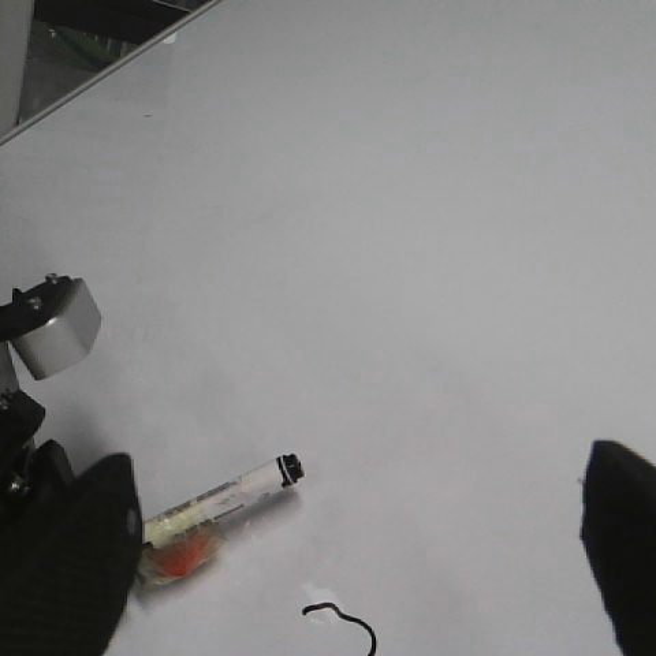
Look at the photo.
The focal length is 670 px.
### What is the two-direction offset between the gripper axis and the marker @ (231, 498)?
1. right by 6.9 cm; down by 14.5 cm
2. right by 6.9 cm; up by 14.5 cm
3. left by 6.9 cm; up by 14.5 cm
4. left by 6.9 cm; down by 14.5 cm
4. left by 6.9 cm; down by 14.5 cm

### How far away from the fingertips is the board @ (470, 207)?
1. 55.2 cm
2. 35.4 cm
2. 35.4 cm

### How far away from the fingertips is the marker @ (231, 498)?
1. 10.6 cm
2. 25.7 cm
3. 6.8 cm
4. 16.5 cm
2. 25.7 cm

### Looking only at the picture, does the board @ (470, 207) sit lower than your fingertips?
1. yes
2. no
2. no

